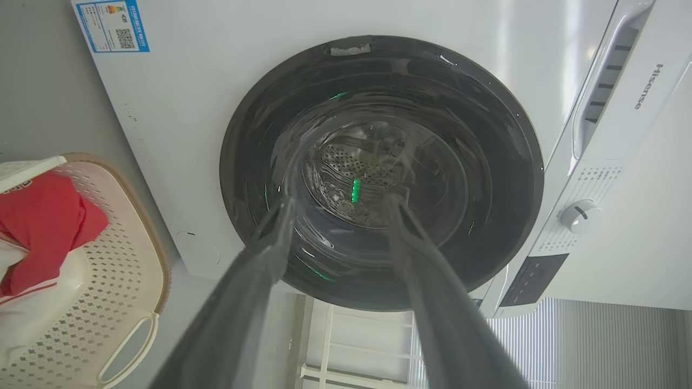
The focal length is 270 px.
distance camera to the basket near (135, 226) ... 40.4 centimetres.
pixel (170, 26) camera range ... 37.6 centimetres.
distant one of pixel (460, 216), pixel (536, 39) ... Pixel (460, 216).
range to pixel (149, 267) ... 43.8 centimetres.
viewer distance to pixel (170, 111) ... 44.6 centimetres.
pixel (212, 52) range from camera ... 38.4 centimetres.
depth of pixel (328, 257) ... 53.9 centimetres.
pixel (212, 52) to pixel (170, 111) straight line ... 13.9 centimetres.
